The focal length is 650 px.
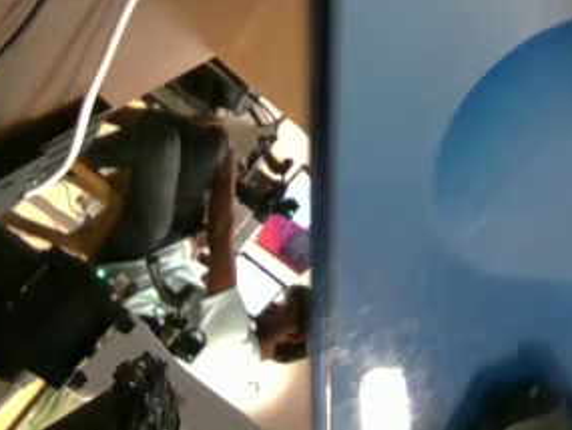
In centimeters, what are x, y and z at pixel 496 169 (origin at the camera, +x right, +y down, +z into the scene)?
(3.0, -0.6, 8.9)

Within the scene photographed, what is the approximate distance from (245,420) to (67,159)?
295 mm

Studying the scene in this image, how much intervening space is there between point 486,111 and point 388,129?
14mm

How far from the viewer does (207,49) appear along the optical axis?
0.918 metres

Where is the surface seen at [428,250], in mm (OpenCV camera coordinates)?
(21, 5, 96)

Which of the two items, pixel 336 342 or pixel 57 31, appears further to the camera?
pixel 57 31

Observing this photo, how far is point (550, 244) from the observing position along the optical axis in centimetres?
10.0

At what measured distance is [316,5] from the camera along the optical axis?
0.074 metres

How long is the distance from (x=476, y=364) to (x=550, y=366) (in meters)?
0.017

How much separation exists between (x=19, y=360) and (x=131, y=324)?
2.94 inches

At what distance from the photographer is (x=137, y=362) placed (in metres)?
0.515

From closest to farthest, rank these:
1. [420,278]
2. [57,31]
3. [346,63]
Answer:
1. [346,63]
2. [420,278]
3. [57,31]

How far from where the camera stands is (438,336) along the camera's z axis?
108mm

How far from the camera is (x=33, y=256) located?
20.87 inches

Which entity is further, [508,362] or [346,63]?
[508,362]

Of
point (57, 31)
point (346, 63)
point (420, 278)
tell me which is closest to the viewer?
point (346, 63)

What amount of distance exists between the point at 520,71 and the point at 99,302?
0.471 metres

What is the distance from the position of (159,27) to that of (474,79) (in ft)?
2.126

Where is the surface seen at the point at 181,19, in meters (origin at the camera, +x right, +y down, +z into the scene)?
(-0.107, -0.207, 0.718)

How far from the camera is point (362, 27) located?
7.3 centimetres

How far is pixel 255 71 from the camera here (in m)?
1.015

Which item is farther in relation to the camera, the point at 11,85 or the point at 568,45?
the point at 11,85

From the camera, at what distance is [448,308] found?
4.11 inches
